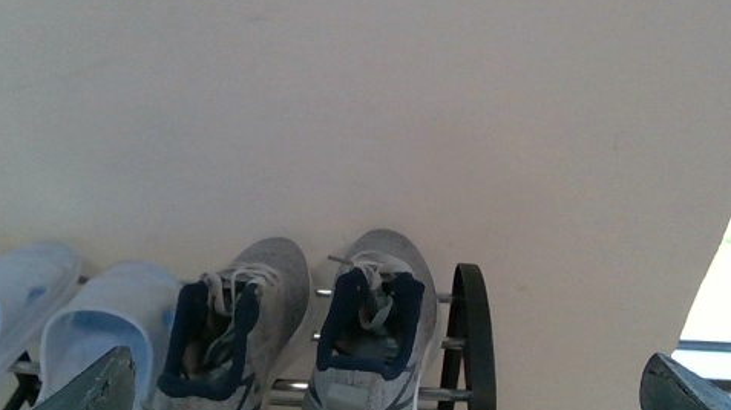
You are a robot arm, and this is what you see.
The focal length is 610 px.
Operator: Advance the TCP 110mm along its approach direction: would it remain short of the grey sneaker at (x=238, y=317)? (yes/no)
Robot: yes
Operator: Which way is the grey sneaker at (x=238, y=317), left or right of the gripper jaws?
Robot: That's left.
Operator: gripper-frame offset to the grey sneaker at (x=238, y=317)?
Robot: The gripper should go 74mm to the left, 175mm down and 237mm forward.
